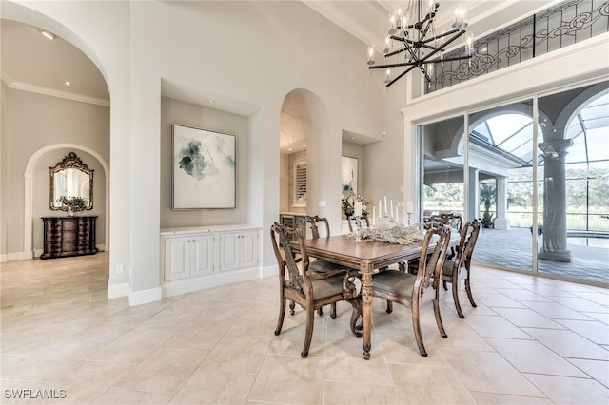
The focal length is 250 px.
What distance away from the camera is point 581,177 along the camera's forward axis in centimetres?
372

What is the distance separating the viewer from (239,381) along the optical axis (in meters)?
1.66

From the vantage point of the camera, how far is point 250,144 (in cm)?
423

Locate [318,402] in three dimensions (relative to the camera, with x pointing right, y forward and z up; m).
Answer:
(0.08, 1.48, -1.18)

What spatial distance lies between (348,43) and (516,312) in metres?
5.15

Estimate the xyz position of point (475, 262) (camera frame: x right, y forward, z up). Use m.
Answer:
(3.28, 4.81, -1.16)

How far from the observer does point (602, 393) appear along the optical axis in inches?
61.3

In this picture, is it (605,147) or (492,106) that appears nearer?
(605,147)

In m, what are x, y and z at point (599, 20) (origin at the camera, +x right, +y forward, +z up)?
(4.35, 3.70, 2.69)

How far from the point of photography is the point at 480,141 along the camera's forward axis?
4.86m

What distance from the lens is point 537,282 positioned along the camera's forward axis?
3670mm

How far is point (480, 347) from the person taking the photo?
6.72 ft

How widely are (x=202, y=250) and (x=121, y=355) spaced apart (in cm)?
156

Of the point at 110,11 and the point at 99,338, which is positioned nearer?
the point at 99,338

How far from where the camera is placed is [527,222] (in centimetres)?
421

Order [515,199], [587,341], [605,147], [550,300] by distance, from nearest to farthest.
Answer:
[587,341] → [550,300] → [605,147] → [515,199]

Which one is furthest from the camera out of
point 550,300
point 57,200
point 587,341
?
point 57,200

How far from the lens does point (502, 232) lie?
453 centimetres

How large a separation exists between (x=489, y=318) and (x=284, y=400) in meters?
2.28

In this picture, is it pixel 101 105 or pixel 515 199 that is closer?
pixel 515 199

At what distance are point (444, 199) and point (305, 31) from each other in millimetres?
4220

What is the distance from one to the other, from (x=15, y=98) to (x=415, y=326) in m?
7.76

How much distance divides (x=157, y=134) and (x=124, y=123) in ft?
1.81
